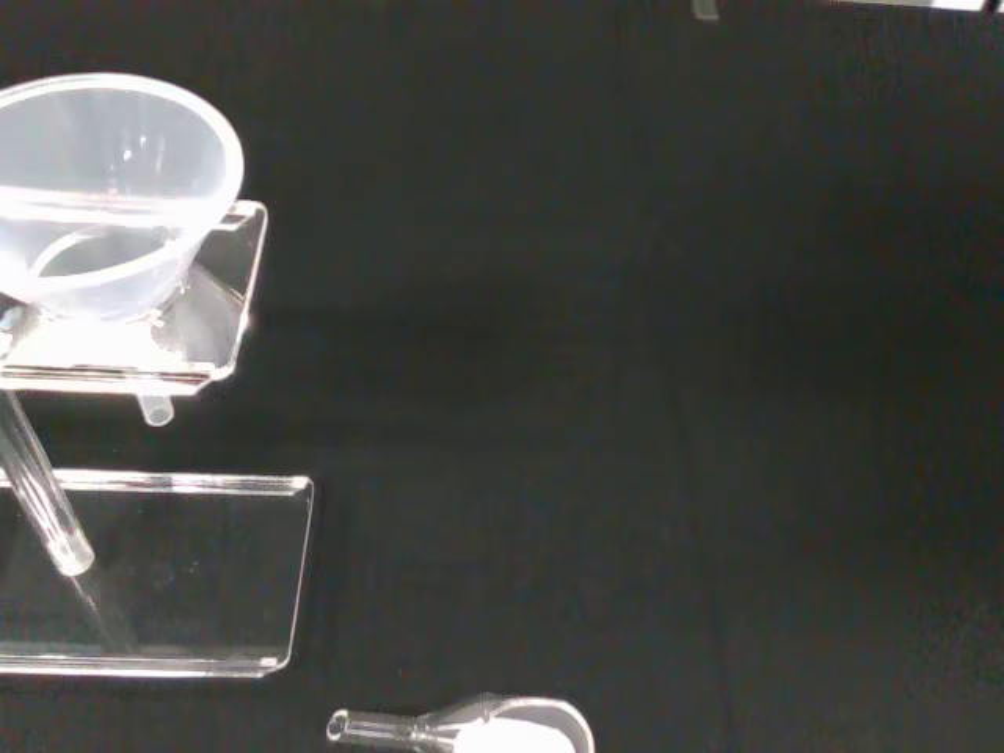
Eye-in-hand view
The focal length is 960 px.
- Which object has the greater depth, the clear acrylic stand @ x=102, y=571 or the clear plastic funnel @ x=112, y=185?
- the clear acrylic stand
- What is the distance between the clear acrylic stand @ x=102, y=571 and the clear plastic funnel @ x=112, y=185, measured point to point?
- 20.4cm
